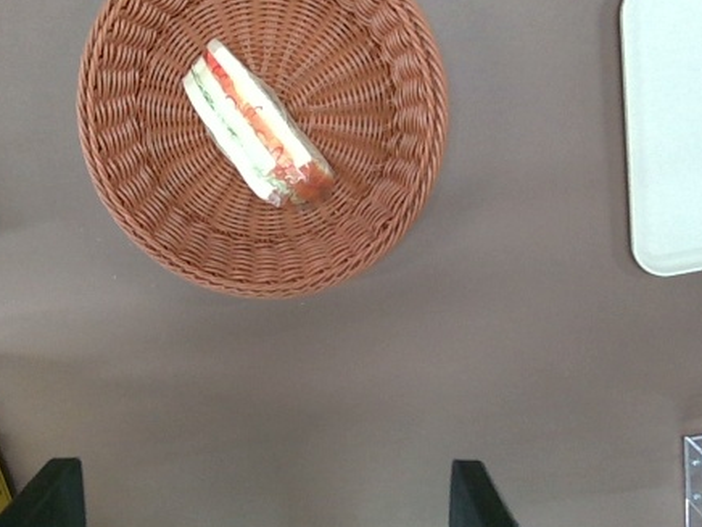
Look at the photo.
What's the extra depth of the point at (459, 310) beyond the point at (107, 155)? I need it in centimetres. 9.8 cm
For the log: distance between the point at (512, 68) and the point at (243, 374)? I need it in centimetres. 37.5 cm
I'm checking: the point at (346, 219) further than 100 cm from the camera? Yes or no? no
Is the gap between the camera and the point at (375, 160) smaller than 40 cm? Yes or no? no
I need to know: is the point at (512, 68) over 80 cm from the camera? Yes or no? no
